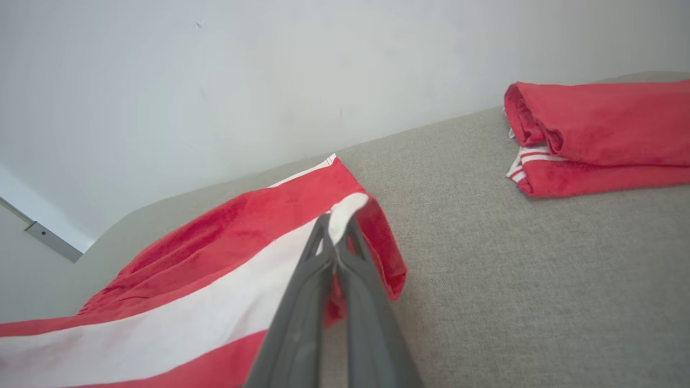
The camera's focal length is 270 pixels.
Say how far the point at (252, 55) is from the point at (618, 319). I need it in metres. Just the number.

0.607

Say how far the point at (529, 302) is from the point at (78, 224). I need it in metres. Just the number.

1.296

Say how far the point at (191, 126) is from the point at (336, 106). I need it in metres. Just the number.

0.345

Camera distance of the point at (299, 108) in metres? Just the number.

0.556

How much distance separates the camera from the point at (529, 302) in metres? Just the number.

0.167

